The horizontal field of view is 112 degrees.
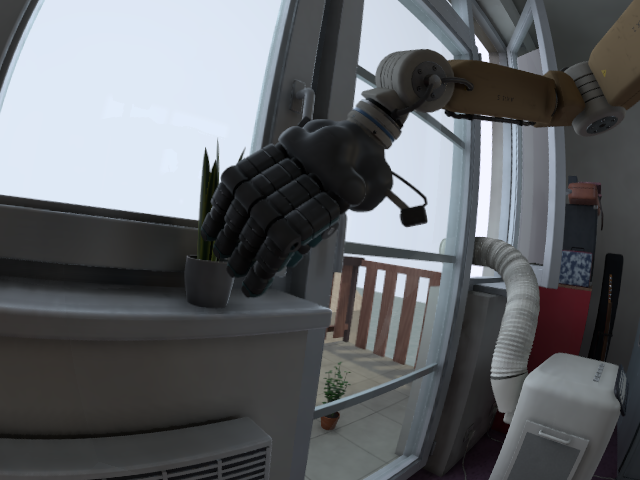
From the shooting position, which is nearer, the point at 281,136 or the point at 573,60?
the point at 281,136

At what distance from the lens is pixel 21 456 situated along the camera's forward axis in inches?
8.34

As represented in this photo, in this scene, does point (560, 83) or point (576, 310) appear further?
point (576, 310)

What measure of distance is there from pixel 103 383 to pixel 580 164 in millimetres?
3177

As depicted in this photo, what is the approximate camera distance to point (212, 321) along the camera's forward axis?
0.409 m

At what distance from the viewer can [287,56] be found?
59.2 cm

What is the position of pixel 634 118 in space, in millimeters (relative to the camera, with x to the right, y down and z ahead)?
(2632, -1017, 1698)

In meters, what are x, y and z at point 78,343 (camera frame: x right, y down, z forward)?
(-0.309, 0.132, 0.325)

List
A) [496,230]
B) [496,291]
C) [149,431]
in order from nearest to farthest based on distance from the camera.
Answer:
[149,431] → [496,291] → [496,230]

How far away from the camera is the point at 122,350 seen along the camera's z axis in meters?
0.366

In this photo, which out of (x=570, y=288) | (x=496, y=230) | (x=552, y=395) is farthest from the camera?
(x=496, y=230)

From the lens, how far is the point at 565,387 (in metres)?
0.691

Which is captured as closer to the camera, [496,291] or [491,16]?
[496,291]

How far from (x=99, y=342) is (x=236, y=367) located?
22.1 cm

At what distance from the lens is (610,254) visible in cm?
160.4

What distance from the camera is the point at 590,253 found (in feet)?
4.597

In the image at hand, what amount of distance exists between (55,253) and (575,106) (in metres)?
0.763

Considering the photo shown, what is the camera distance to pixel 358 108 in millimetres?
331

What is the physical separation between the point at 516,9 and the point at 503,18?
0.390 metres

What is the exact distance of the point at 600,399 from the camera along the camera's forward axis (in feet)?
1.935

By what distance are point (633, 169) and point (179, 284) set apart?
10.180 feet

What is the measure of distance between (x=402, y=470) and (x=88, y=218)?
142.3cm

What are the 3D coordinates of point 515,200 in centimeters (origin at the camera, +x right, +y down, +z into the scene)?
(114.1, -23.1, 167.0)
